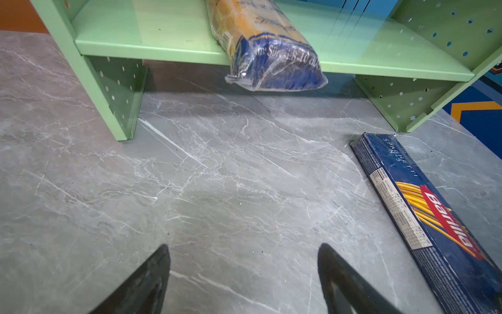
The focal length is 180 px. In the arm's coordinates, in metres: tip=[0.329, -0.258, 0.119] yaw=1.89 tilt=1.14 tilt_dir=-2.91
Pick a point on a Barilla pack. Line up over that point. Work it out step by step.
Barilla pack: pixel (410, 198)
Spot straight below the gripper: (222, 276)
Error right in the picture ≈ 0.231 m
Error up in the picture ≈ 0.076 m
Picture right, in the arm's axes = (cos(yaw), sin(yaw)) = (cos(1.89), sin(1.89)) = (-0.314, 0.949)
Picture up, in the arm's axes = (-sin(yaw), cos(yaw)) = (-0.949, -0.314)
Move = error right × picture right + error up × picture up = 0.231 × (-0.314, 0.949) + 0.076 × (-0.949, -0.314) = (-0.145, 0.195) m
New position = tip + move = (0.329, -0.258) + (-0.145, 0.195) = (0.184, -0.063) m
Length of the move = √((-0.145)² + 0.195²) = 0.243 m
Lined up to begin with (within 0.02 m)? 0.243 ≥ 0.02, so no
